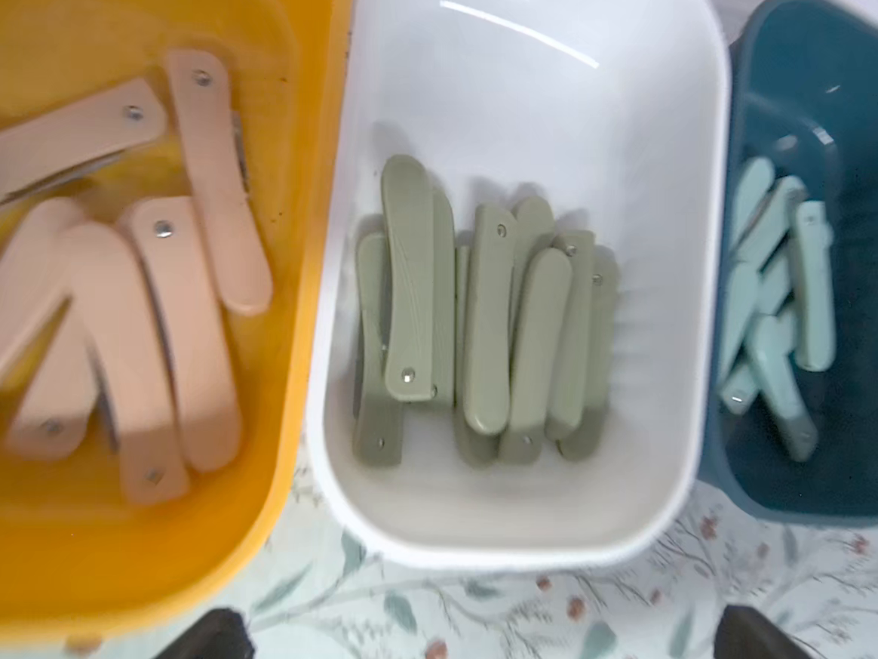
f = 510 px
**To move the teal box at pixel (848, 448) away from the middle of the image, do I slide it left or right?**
right

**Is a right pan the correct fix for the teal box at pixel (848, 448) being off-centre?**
yes

